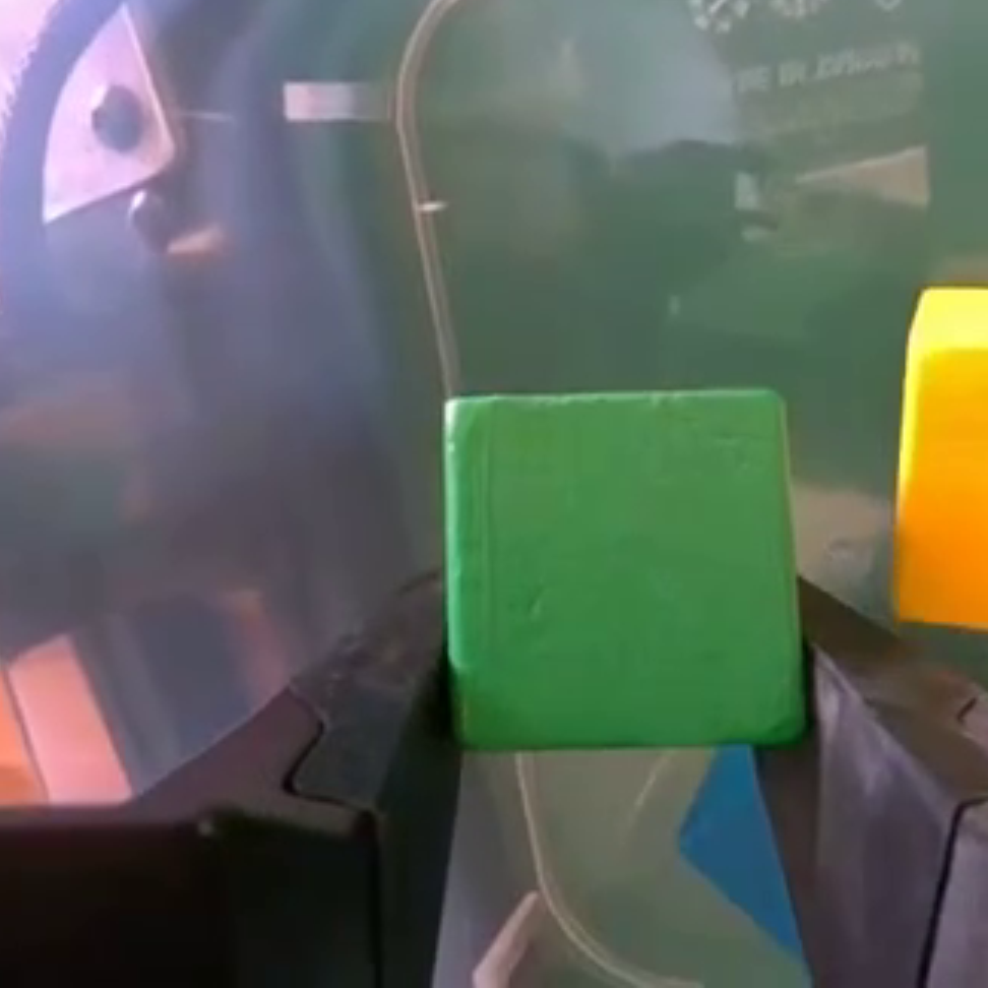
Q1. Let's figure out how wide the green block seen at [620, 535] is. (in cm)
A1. 2.8 centimeters.

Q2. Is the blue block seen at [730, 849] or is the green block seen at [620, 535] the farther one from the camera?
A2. The blue block.

